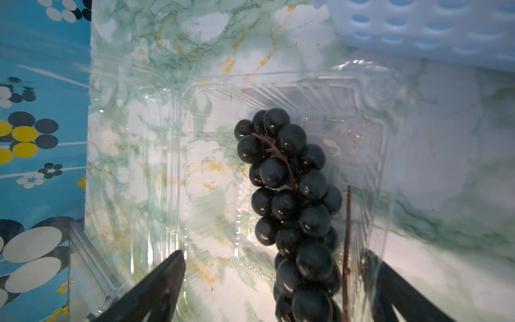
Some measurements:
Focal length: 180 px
**Compared with the spot now at the image centre, does the light-blue basket at 462,31 slip out of the picture later or earlier when the camera turns left?
1. earlier 2. later**
1

**To slide the light-blue basket at 462,31 away from the centre of the photo, which side of it should I push, left or right?
1. right 2. left**
2

